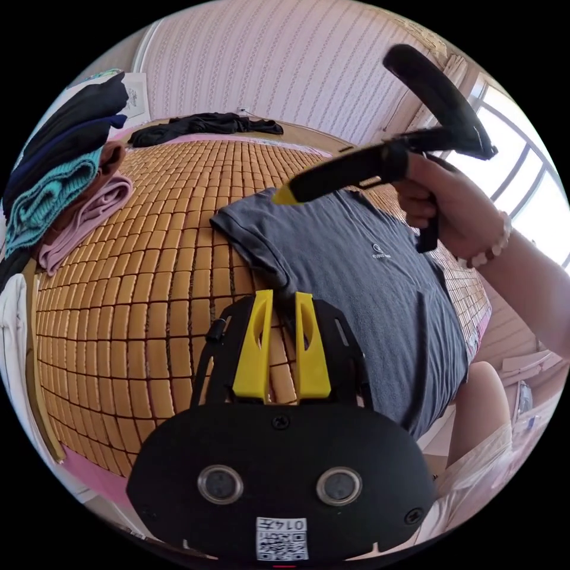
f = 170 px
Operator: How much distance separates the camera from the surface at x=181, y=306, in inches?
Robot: The surface at x=181, y=306 sits about 6.1 inches away.
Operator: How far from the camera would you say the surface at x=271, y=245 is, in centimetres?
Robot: That's 22.1 centimetres.
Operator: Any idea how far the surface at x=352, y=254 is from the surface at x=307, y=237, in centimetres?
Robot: Approximately 8.4 centimetres.
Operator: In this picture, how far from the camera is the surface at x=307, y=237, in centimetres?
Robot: 26.3 centimetres.
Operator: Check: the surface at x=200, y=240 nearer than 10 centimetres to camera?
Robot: Nope
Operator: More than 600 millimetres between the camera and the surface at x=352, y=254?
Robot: Nope
